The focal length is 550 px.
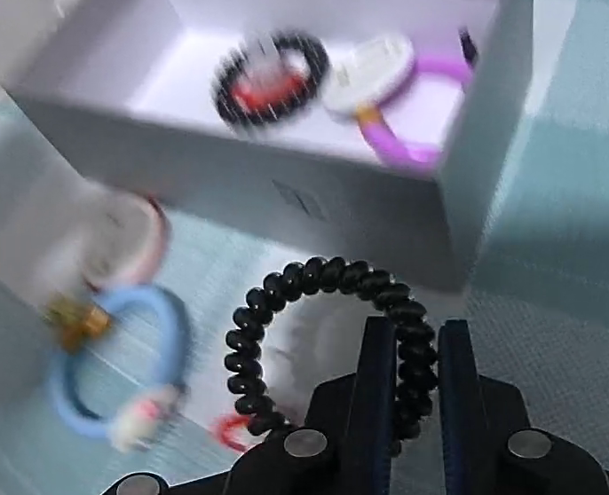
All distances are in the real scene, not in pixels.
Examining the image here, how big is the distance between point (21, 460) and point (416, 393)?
0.16m

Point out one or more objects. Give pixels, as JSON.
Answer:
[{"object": "black spiral coil hair tie", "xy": [329, 341]}]

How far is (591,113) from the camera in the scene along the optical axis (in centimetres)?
17.3

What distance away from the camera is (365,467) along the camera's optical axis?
7.8 cm

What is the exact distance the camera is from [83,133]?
0.19 m

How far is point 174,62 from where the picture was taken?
0.850 feet

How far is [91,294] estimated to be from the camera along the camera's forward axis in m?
0.21

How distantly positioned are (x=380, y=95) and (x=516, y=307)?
92 mm

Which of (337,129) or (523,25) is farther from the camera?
(337,129)

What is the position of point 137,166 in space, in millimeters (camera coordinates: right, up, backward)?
(-60, 27, -188)

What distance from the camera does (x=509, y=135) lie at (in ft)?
0.56

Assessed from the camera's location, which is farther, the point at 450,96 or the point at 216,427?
the point at 450,96

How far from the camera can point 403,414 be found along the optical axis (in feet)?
0.38

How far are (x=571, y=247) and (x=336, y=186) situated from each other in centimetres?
7.9

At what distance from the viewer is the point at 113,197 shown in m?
0.23

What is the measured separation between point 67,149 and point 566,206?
0.19 metres

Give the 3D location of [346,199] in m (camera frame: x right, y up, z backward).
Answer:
(0.010, 0.012, -0.135)

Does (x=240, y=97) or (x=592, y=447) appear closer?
(x=592, y=447)
